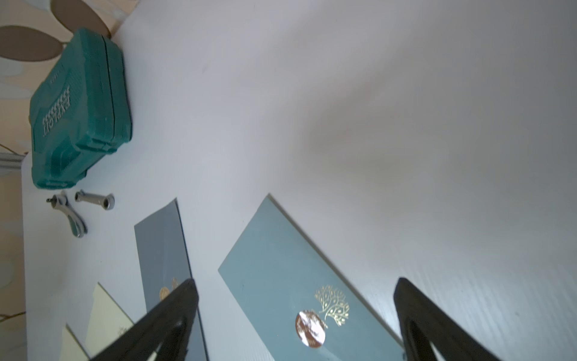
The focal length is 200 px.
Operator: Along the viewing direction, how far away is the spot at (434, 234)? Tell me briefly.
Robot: Its depth is about 6.1 inches.
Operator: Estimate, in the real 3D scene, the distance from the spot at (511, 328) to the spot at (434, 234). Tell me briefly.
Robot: Best guess: 2.6 inches.
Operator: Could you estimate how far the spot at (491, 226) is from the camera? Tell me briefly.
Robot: Close to 5.5 inches.
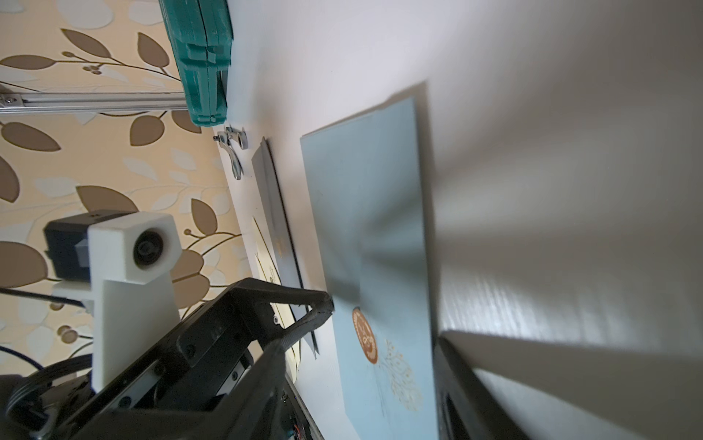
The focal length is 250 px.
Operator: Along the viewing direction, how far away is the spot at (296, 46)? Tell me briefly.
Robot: Its depth is about 5.2 inches.
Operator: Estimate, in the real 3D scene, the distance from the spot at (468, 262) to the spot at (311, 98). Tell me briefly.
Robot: Best guess: 4.2 inches.
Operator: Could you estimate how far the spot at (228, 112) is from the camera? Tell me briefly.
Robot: Close to 15.1 inches.
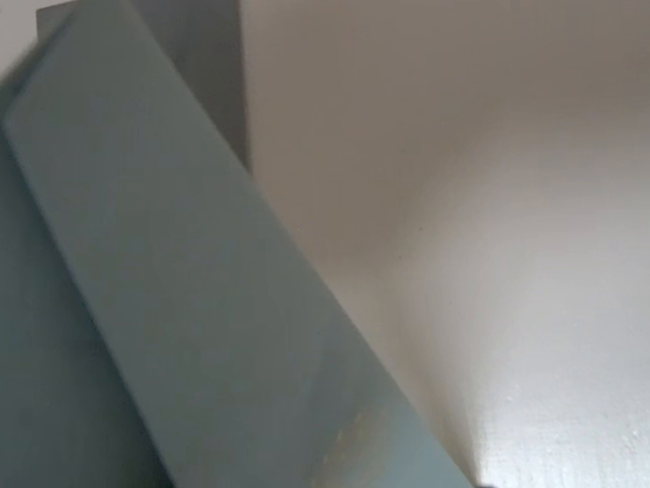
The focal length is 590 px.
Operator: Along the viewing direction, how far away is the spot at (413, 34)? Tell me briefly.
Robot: Its depth is about 8.7 inches.
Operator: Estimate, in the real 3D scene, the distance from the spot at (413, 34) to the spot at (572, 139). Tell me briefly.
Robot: Best guess: 2.7 inches.
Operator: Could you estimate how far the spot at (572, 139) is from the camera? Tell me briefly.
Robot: Close to 8.1 inches.
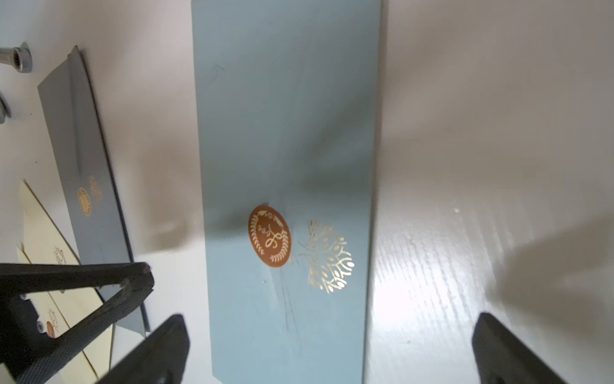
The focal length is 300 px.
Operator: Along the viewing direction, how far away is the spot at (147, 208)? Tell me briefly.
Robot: Its depth is about 8.8 inches.
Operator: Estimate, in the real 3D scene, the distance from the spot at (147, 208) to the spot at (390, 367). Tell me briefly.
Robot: Best guess: 7.2 inches.
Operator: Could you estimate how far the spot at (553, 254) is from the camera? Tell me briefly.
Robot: Close to 3.7 inches.
